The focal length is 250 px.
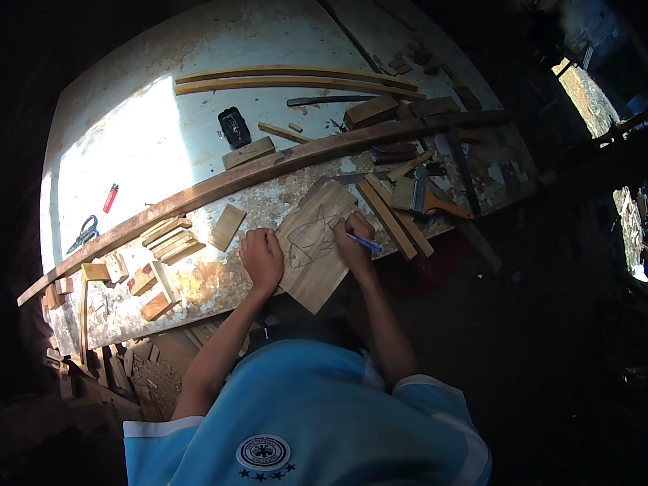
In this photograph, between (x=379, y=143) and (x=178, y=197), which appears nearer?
(x=178, y=197)

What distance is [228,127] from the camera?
522 millimetres

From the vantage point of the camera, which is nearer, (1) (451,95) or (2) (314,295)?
(2) (314,295)

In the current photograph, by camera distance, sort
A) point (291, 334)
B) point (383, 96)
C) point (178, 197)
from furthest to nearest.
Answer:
point (291, 334), point (383, 96), point (178, 197)

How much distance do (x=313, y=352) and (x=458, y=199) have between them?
48.8 centimetres

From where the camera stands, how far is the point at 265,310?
1.258 metres

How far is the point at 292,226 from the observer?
494mm

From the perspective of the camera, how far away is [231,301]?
485 millimetres

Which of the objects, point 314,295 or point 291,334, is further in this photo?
point 291,334

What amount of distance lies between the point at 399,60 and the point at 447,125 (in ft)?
1.002

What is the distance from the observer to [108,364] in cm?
109.1

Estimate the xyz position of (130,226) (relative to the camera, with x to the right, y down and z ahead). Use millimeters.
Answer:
(-451, -44, 450)

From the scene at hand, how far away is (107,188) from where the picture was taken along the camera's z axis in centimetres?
51.3

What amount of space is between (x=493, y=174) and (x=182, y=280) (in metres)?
0.869

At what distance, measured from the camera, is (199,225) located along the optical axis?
50.9 centimetres

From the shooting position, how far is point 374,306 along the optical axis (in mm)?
414

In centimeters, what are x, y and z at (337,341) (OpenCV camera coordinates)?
(7.1, 49.6, 119.2)

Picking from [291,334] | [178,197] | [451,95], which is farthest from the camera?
[291,334]

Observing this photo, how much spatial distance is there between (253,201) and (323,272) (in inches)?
8.34

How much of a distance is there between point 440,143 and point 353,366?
0.572 meters

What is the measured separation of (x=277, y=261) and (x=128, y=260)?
410mm

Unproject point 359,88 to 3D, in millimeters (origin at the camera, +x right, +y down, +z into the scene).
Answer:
(100, -422, 580)

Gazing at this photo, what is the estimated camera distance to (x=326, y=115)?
0.560 metres
